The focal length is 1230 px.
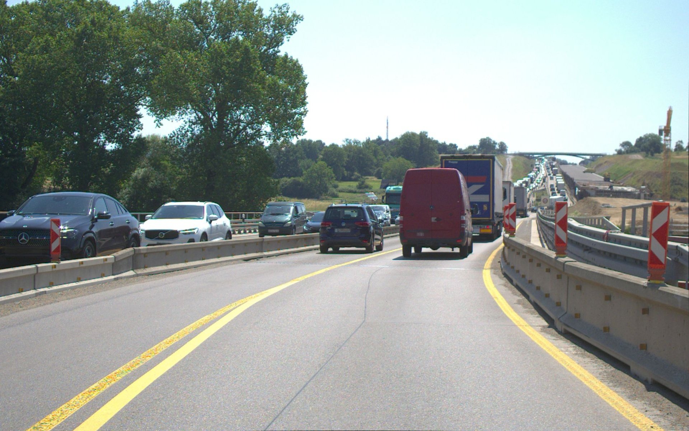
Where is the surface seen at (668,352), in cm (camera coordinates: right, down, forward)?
(268, 116, 1012)

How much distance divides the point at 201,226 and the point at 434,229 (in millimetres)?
6657

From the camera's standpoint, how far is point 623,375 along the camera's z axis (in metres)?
10.9

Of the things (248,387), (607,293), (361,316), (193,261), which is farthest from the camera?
(193,261)

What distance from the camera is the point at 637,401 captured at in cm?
946

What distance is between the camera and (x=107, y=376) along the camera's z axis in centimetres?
1045

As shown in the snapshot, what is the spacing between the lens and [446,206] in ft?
116

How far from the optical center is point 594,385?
33.9ft

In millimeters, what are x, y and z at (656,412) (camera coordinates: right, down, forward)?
(2314, 1467, 9042)

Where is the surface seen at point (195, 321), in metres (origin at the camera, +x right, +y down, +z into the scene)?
(-1.82, 1.36, 15.21)

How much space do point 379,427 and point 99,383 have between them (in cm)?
296

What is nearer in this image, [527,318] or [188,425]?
[188,425]

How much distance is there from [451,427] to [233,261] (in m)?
22.5

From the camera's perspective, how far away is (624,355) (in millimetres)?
11278

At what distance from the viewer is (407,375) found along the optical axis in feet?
34.7

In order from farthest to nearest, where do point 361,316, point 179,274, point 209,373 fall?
point 179,274 > point 361,316 > point 209,373

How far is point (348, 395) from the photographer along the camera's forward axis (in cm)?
945

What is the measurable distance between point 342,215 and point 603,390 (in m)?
29.9

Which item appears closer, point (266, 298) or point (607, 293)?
point (607, 293)

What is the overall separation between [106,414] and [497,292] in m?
12.9

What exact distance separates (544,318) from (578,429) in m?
8.22

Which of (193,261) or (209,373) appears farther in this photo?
(193,261)

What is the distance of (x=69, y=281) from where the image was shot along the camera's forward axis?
775 inches
